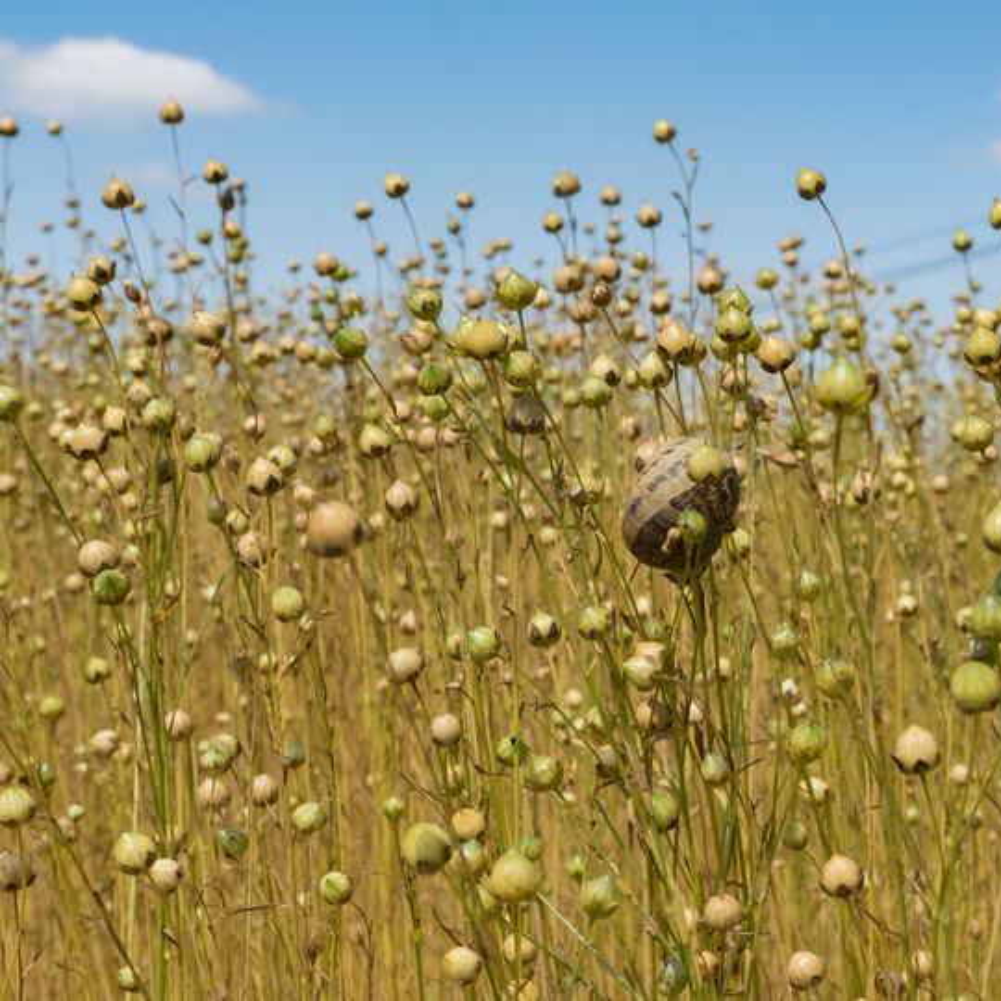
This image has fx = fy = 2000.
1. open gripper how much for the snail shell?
Around 2.8 centimeters
